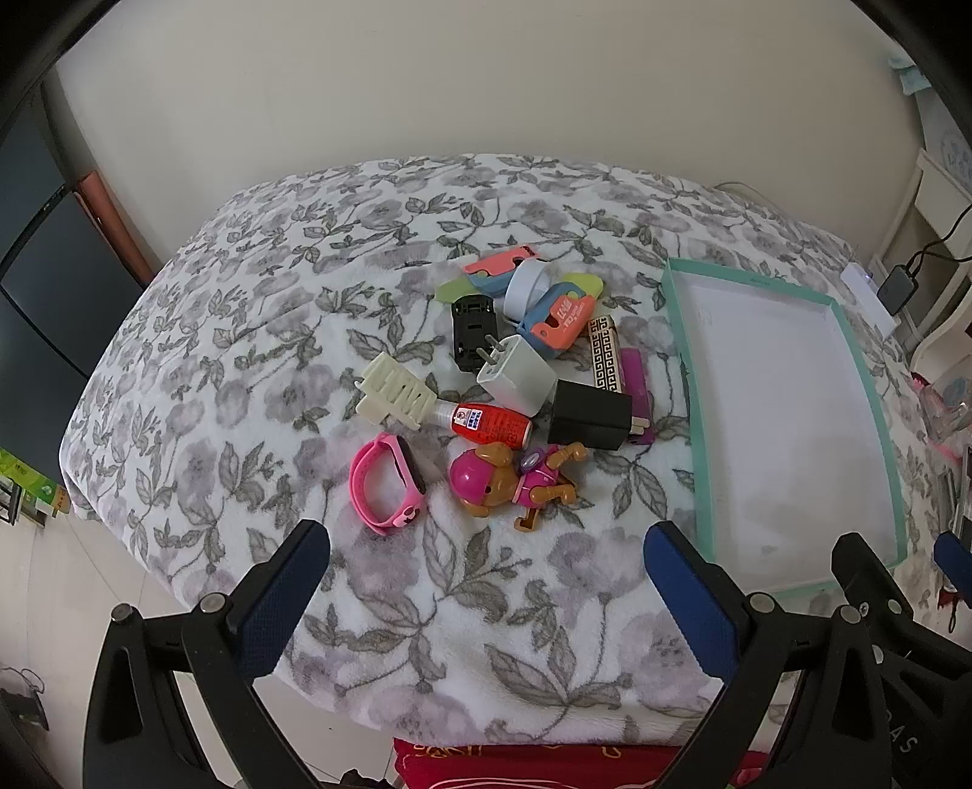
gripper aperture needed for the black charger (cm)?
around 4 cm

How far is the cream hair clip from me, looking through this camera (cm)?
around 25 cm

need distance the cream hair clip seen at (398, 393) to the black charger seen at (587, 414)
(Unit: cm)
around 13 cm

